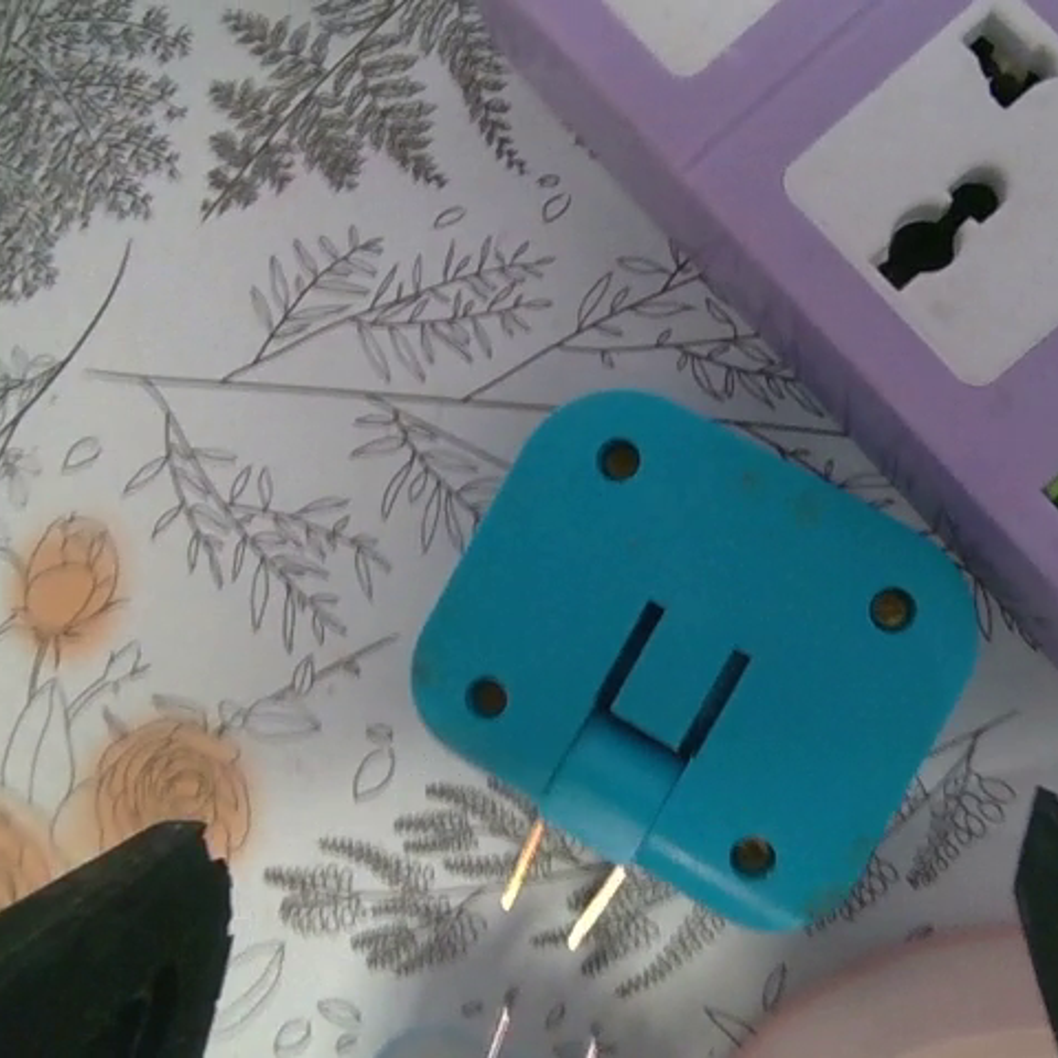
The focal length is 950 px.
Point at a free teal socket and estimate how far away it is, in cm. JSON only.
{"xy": [693, 660], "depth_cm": 12.1}
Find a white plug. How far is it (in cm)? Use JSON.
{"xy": [992, 186], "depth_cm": 10.8}
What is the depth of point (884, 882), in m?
0.13
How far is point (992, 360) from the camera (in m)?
0.10
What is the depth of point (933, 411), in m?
0.10
